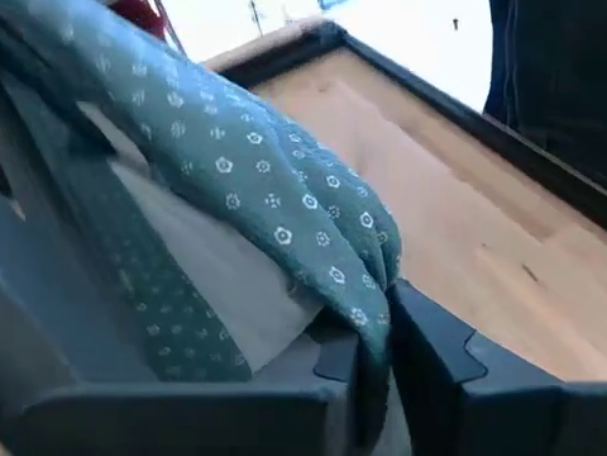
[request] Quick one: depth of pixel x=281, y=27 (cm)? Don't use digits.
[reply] Seventy-six centimetres
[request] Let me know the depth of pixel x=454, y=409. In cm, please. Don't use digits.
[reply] Six centimetres
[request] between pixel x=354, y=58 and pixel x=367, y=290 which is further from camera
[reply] Pixel x=354, y=58
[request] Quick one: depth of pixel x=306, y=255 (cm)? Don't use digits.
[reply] Nine centimetres
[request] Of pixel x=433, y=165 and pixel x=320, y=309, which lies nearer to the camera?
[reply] Pixel x=320, y=309
